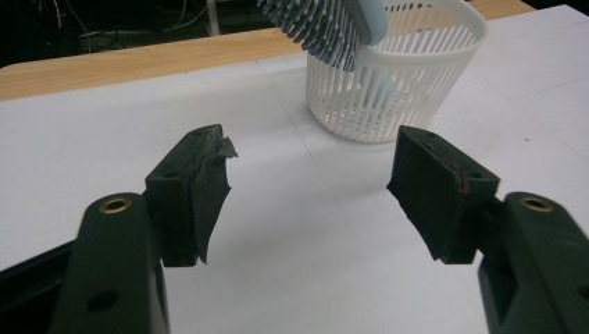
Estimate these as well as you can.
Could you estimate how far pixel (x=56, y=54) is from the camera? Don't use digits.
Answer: one hundred twenty-nine centimetres
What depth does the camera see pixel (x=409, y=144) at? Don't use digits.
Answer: ten centimetres
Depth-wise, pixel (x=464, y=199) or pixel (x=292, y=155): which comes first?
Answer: pixel (x=464, y=199)
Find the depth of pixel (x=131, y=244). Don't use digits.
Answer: six centimetres
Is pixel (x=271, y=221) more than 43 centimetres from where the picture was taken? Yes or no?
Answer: no
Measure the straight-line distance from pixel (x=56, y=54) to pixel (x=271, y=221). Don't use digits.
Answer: one hundred fifty-six centimetres
